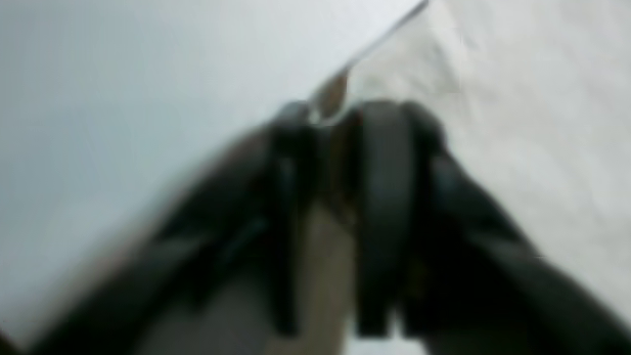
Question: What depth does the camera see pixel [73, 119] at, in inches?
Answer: 5.3 in

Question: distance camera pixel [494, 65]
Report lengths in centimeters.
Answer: 15.3 cm

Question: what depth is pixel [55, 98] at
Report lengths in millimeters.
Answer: 134 mm

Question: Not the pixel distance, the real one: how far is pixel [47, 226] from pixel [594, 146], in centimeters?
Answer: 14.7 cm

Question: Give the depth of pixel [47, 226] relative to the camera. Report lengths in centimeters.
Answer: 13.4 cm

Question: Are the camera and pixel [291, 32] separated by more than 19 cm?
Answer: no

